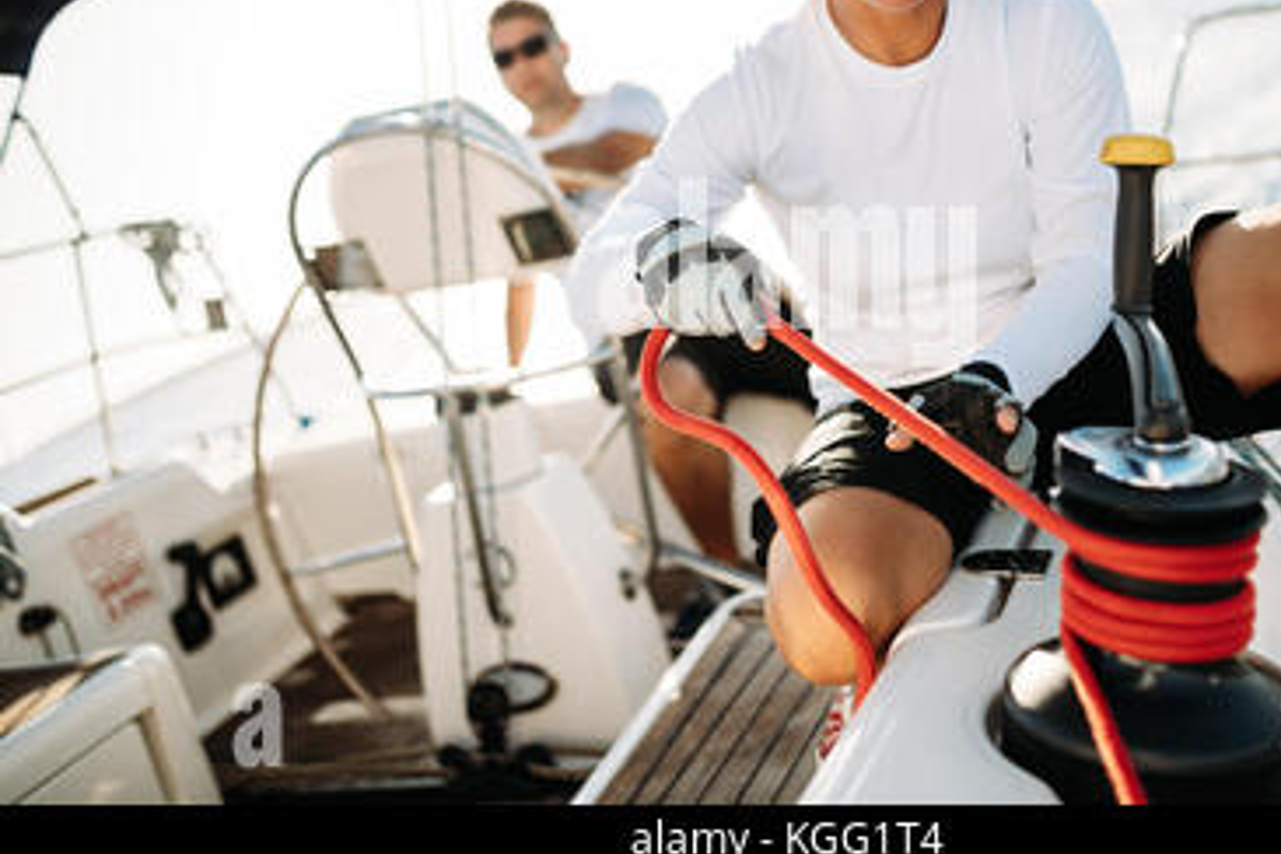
What's the real length of the winch, longest dimension? 37.7 cm
How far would I have to move to get from the sailing glove at 978,418 to the winch at 1156,586 in a straight line? 22.0 cm
